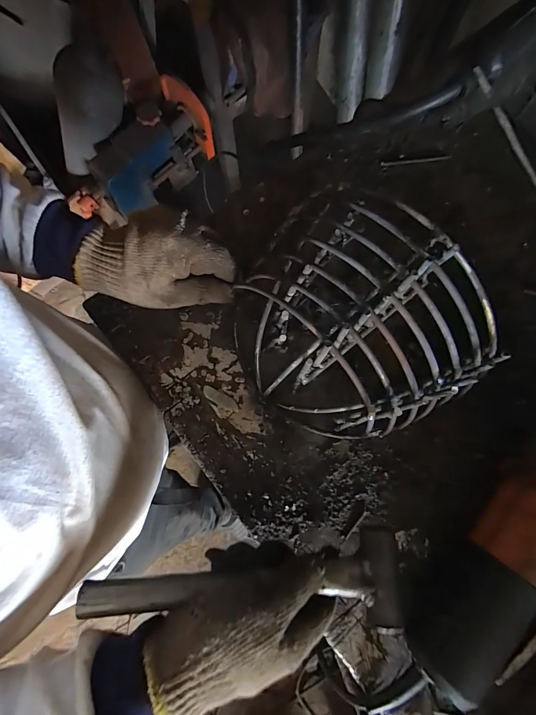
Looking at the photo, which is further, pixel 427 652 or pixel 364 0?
pixel 364 0

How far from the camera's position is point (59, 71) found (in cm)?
80.5

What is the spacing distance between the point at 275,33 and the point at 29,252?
82.4 centimetres

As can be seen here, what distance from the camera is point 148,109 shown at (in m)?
0.90

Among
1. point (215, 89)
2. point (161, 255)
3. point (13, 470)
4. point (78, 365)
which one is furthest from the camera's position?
point (215, 89)

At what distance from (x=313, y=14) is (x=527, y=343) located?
994mm

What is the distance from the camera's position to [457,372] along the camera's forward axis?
28.0 cm

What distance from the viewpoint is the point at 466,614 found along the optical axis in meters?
0.27

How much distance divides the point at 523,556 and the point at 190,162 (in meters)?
1.16

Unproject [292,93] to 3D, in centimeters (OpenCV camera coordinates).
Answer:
(6.6, -70.7, 91.1)

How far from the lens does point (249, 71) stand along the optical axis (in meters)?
0.84

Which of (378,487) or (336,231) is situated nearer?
(336,231)

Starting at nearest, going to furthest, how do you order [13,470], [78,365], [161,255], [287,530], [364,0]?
[13,470]
[78,365]
[161,255]
[287,530]
[364,0]

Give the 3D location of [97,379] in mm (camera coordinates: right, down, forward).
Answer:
(-131, 17, 263)

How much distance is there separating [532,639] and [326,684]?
3.631 feet

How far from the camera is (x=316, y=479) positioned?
0.33 m

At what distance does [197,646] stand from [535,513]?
10.61 inches

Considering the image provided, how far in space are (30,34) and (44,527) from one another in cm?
151.2

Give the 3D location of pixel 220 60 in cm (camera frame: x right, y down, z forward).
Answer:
(-11.5, -71.5, 81.8)

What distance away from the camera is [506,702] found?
297 millimetres

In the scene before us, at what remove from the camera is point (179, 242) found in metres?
0.29

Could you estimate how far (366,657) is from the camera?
0.998 ft

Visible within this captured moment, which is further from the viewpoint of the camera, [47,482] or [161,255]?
[161,255]
